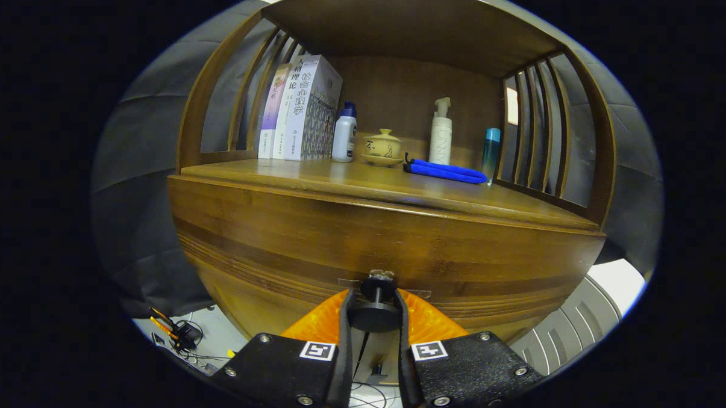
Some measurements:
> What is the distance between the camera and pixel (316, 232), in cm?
14.1
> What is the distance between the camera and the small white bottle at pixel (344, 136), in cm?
35.1
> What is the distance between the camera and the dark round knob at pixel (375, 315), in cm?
10.7
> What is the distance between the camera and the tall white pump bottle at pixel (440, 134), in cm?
35.6
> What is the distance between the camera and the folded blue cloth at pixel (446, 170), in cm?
30.6
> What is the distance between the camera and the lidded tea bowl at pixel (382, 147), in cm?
34.6
